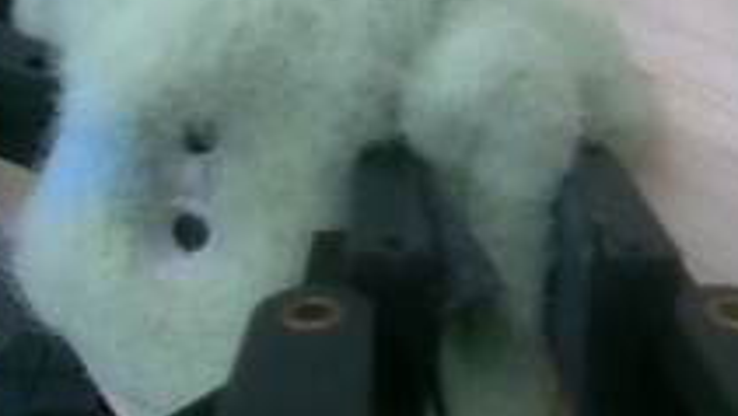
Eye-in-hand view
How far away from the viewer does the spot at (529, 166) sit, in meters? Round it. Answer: About 0.08m from the camera.
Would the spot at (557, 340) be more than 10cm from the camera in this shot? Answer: No.
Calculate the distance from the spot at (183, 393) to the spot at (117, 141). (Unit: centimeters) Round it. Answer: Around 3cm, point to point.
